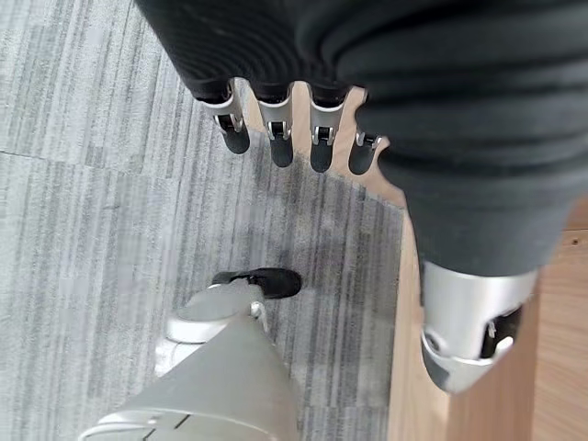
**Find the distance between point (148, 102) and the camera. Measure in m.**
0.567 m

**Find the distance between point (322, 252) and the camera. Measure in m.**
0.633 m

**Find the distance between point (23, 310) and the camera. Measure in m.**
0.505 m

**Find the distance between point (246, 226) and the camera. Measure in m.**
0.597 m

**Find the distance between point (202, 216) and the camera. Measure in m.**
0.579 m

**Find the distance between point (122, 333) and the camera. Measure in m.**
0.539 m

